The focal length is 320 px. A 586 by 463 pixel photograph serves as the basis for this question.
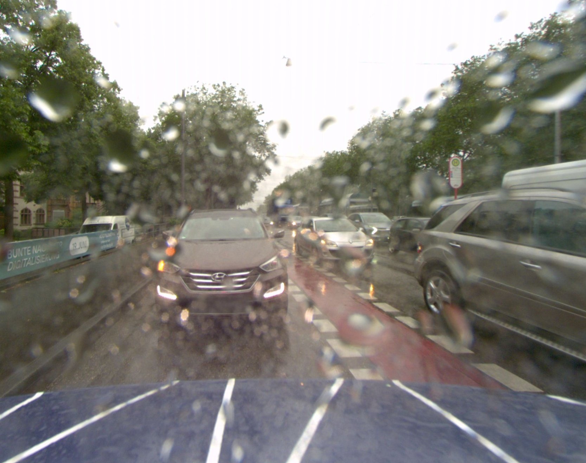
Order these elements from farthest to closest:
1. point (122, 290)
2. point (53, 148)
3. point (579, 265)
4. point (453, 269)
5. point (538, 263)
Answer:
point (53, 148), point (122, 290), point (453, 269), point (538, 263), point (579, 265)

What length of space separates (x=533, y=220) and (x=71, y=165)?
2151 cm

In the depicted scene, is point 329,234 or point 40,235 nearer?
point 329,234

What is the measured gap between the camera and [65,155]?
17.3 meters

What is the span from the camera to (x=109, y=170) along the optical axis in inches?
1009

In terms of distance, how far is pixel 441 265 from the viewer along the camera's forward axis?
4.80m

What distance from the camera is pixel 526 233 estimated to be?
12.1 ft

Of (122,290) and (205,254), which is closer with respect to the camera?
(205,254)

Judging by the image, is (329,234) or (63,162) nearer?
(329,234)

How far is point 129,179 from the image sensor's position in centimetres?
3138

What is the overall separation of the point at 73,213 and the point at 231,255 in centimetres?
5784

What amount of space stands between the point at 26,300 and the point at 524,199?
10180mm

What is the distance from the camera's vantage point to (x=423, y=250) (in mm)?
5356

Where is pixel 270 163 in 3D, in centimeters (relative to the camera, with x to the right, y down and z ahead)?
(-378, -1027, 4871)

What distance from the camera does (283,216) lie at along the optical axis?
4234 centimetres

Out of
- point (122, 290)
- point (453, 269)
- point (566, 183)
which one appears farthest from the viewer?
point (566, 183)

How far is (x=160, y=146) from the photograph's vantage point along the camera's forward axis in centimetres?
3373

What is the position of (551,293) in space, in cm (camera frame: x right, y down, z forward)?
(219, 54, 332)

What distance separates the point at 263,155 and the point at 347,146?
38371mm

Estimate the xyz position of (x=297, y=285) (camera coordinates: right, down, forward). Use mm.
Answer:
(9, 1254, 7672)

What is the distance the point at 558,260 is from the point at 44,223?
173ft

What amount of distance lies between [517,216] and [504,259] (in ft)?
1.75

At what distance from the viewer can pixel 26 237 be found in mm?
30709
